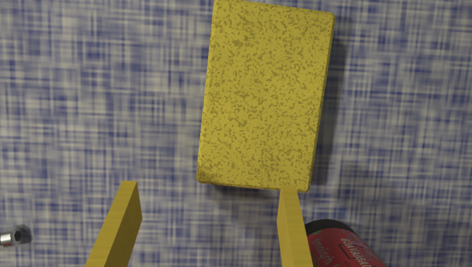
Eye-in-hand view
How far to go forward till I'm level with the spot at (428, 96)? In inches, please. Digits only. 3
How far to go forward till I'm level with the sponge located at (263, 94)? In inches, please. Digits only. 2
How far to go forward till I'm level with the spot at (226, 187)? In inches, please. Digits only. 2
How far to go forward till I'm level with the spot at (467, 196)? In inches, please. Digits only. 2
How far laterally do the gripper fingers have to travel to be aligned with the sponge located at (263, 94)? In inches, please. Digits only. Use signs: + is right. 1
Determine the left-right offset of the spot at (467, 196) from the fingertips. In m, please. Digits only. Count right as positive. 0.17
